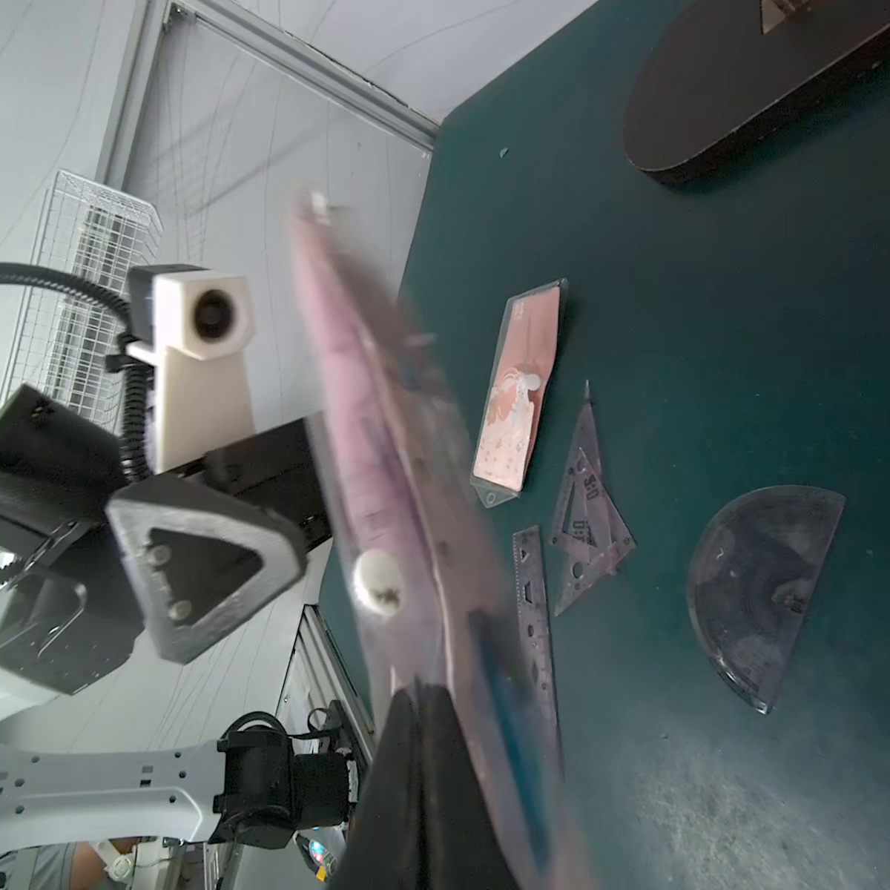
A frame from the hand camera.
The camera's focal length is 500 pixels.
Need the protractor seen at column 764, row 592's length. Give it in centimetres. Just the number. 9.2
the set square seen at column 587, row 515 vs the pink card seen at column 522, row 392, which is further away pink card
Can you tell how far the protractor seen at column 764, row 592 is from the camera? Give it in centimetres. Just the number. 23.9
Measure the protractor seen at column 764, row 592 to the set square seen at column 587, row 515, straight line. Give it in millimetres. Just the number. 114
